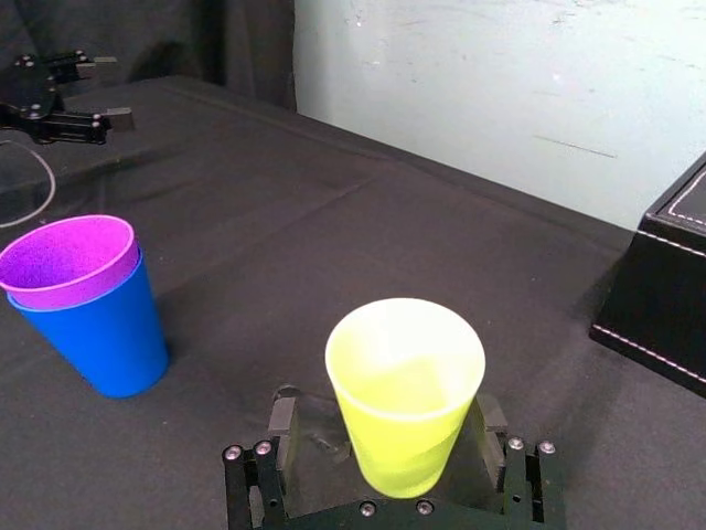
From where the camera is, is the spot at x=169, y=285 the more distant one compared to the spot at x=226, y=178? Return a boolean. False
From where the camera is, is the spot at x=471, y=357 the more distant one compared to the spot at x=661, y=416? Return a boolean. False
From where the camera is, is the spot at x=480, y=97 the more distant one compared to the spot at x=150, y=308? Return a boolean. True
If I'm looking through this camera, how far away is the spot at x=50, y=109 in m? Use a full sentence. From the viewpoint of this photo, the spot at x=50, y=109 is 0.341 m away.
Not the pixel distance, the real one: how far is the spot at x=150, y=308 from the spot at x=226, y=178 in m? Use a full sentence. The spot at x=226, y=178 lies at a distance from the spot at x=150, y=308 of about 0.268 m.
